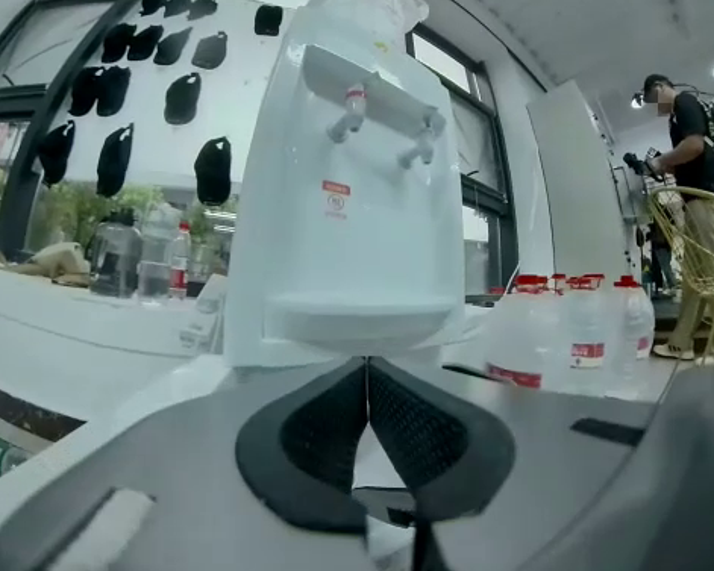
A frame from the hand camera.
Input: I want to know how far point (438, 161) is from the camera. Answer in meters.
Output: Approximately 0.311 m.
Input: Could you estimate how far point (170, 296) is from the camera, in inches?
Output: The camera is 21.1 in from point (170, 296).
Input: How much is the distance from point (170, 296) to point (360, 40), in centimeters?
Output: 71.6 cm
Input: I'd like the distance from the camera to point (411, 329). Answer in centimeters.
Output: 23.9 cm from the camera.
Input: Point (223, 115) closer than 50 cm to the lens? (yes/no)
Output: No.
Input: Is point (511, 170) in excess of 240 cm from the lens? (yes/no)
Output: No.
